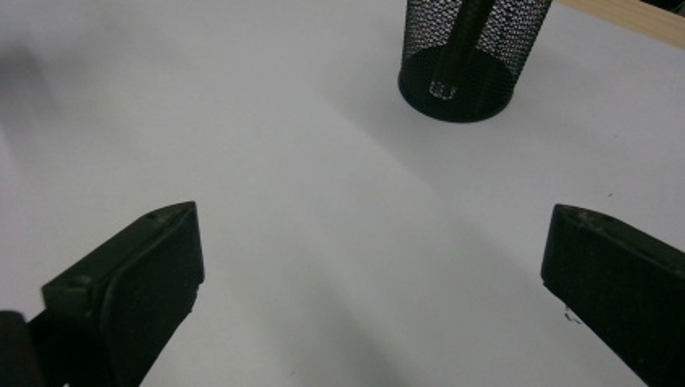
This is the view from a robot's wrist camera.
1. Tell me how far into the scene pixel column 110, row 33 sits, measured from the camera. In cm, please. Roughly is fine. Use a full sentence.
From the lens, pixel column 110, row 33 is about 33 cm away.
2. Estimate depth: pixel column 653, row 341. In cm, please. Roughly is fine. Use a full sentence.
By my estimate, pixel column 653, row 341 is 6 cm from the camera.
3. How much further from the lens than pixel column 546, row 326 is pixel column 642, row 41? In cm, please. Roughly is fine. Use a full sentence.
The depth of pixel column 642, row 41 exceeds that of pixel column 546, row 326 by 11 cm.
4. Check which of pixel column 406, row 108 and pixel column 315, row 218 is farther from the camera. Use a full sentence.
When pixel column 406, row 108 and pixel column 315, row 218 are compared by camera distance, the farther is pixel column 406, row 108.
